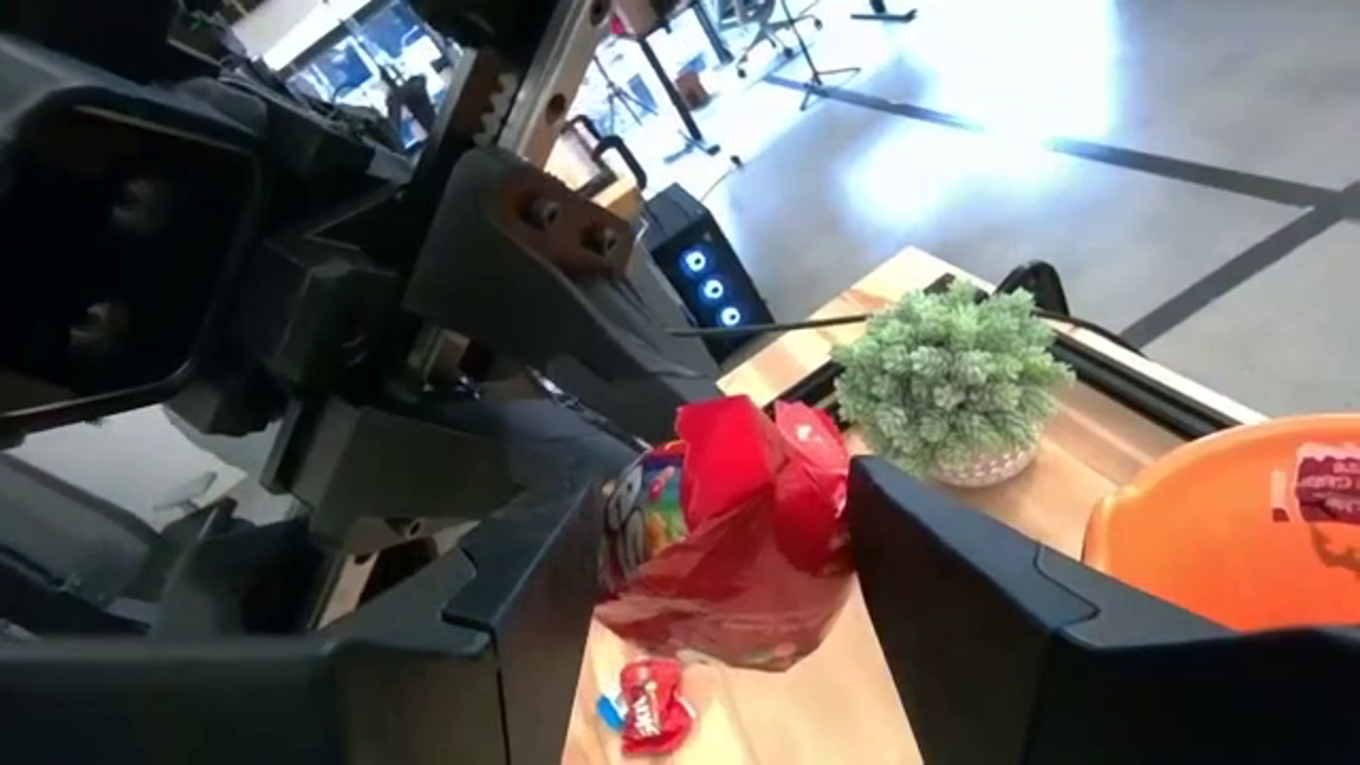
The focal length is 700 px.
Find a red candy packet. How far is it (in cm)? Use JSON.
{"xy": [734, 598], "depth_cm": 9.7}
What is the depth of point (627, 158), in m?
1.851
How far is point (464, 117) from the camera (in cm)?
12.4
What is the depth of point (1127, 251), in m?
1.800
